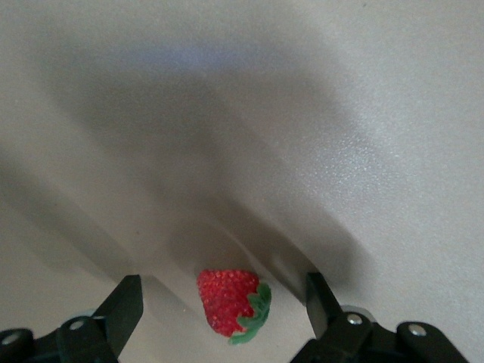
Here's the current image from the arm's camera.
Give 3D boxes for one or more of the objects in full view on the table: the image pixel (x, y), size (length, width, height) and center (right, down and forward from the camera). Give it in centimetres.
1. red strawberry: [236, 304], [3.2, 2.4, 1.9], [-0.4, 5.3, 13.3] cm

